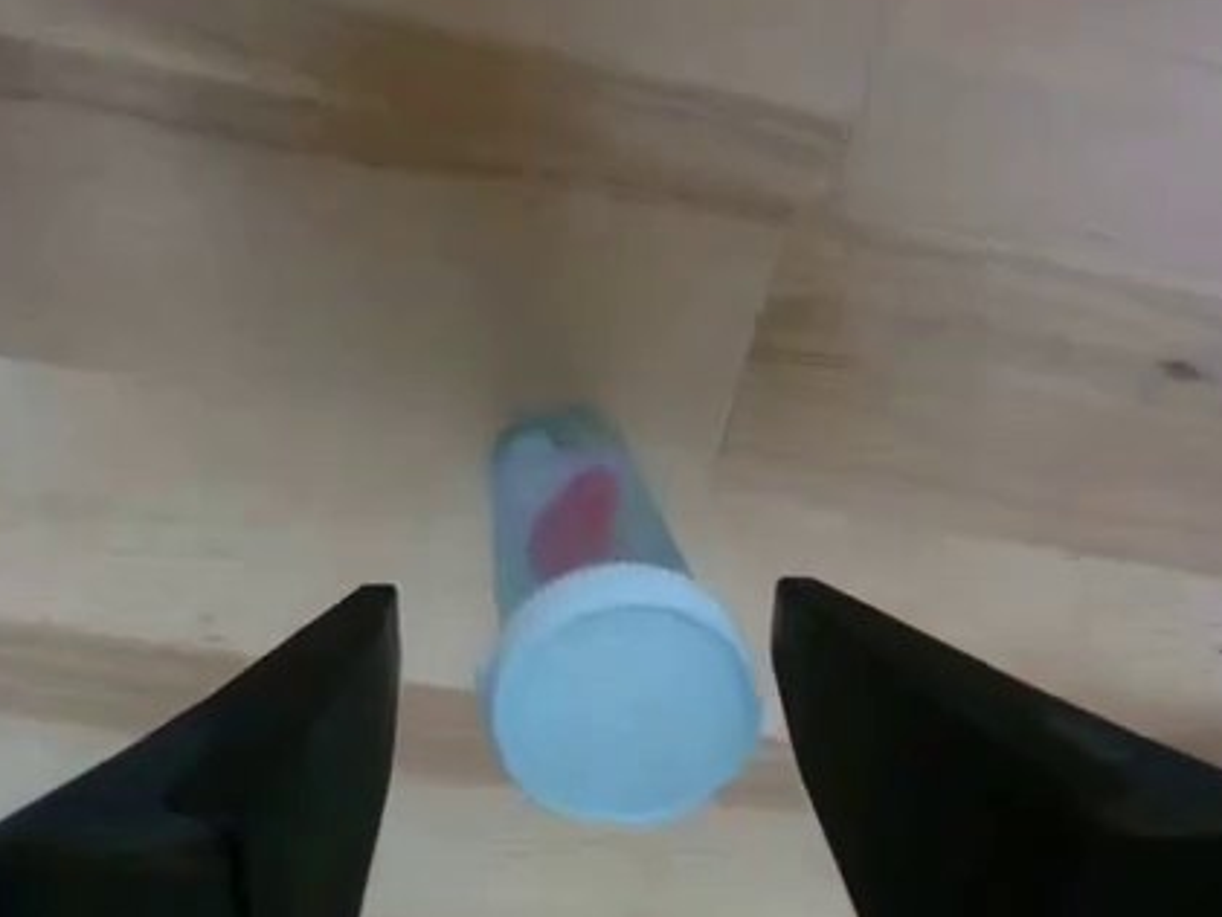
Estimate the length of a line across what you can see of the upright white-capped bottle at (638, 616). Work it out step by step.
Real size ≈ 2.2 cm
Endpoints: (500, 616), (730, 616)
Apparent size = 730 - 500 = 230 px
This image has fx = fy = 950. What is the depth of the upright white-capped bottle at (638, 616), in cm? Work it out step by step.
Distance = focal length × real size / apparent size = 950 × 2.2 / 230 = 9.1 cm
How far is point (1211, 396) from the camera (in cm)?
14.5
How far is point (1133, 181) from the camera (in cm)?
13.4
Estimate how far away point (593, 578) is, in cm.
8.9
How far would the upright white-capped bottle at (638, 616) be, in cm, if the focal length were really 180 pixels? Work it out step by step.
Distance = focal length × real size / apparent size = 180 × 2.2 / 230 = 1.7 cm
